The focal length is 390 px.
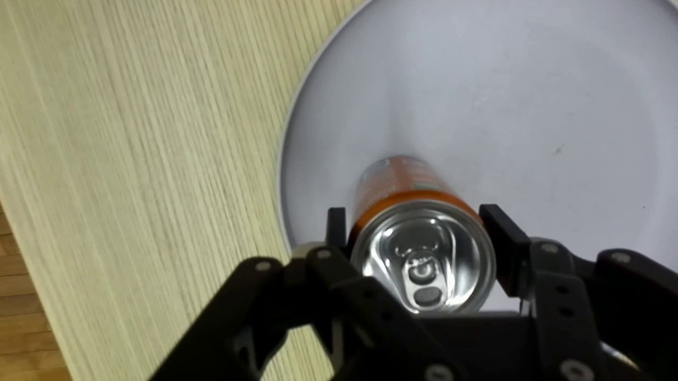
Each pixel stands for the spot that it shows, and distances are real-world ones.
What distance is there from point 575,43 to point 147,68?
25.5cm

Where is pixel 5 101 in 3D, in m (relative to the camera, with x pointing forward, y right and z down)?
(0.246, -0.214, -0.054)

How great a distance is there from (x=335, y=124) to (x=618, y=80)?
0.167 meters

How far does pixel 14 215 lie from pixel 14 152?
1.68 inches

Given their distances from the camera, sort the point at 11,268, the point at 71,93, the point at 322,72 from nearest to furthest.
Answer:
1. the point at 322,72
2. the point at 71,93
3. the point at 11,268

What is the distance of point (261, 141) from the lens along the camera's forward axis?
0.802ft

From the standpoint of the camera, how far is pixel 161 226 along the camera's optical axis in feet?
0.846

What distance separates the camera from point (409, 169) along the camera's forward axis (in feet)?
0.612

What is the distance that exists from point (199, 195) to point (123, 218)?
0.182 ft

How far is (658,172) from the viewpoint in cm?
23.4

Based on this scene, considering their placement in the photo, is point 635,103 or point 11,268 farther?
point 11,268

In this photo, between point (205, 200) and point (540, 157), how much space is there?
0.213 m

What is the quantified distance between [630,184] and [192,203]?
27.6cm

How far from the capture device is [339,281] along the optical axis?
4.02 inches

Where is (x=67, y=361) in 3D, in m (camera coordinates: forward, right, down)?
(0.280, -0.200, 0.127)

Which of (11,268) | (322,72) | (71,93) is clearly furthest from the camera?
(11,268)

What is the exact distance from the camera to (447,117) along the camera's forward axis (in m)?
0.233

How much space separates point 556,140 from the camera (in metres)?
0.234

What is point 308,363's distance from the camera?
27.3 cm

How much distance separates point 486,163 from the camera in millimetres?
238

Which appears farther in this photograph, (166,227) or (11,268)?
(11,268)

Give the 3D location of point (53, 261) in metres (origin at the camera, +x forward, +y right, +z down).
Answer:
(0.266, -0.198, 0.052)

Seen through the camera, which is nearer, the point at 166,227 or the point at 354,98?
the point at 354,98
